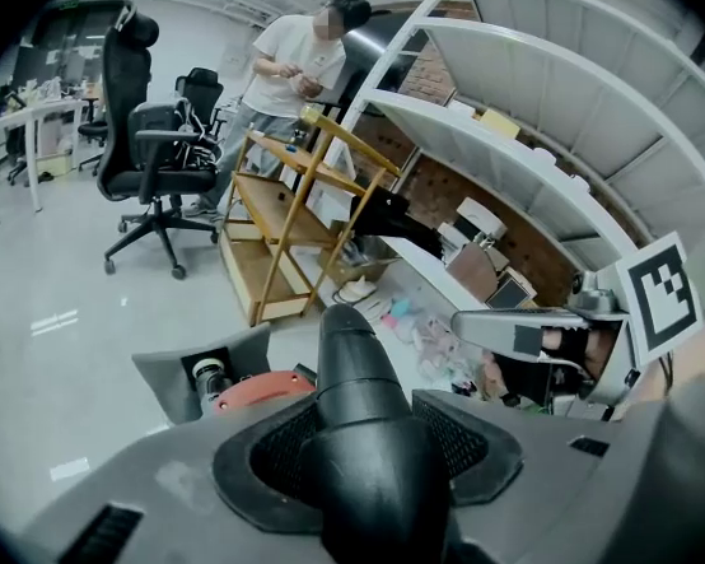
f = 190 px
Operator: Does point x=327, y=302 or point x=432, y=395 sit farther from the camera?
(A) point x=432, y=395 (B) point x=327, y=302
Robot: B
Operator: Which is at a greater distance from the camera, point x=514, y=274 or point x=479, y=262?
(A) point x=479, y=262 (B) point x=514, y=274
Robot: B
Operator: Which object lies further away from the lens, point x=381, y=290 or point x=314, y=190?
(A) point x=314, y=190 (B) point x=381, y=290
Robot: B
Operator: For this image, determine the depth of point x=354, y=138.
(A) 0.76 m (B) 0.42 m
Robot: B
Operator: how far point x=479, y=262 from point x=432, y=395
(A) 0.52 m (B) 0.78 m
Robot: A
